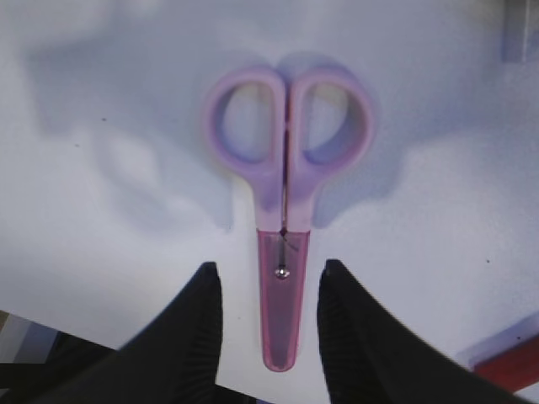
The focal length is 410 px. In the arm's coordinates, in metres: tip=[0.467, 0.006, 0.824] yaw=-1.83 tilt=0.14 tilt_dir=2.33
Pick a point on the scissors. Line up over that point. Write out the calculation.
Scissors: at (285, 181)
Spot straight below the gripper: (271, 221)
Gap right in the picture ≈ 0.005 m
Gap up in the picture ≈ 0.014 m
Picture right, in the arm's axes = (cos(yaw), sin(yaw)) = (cos(-1.83), sin(-1.83)) = (-0.256, -0.967)
Picture up, in the arm's axes = (-sin(yaw), cos(yaw)) = (0.967, -0.256)
Move = gap right × picture right + gap up × picture up = 0.005 × (-0.256, -0.967) + 0.014 × (0.967, -0.256) = (0.012, -0.008) m
Goal = tip + move = (0.467, 0.006) + (0.012, -0.008) = (0.479, -0.002) m
Length of the move = √(0.012² + (-0.008)²) = 0.014 m
Lined up to begin with (within 0.02 m)? 0.014 < 0.02, so yes
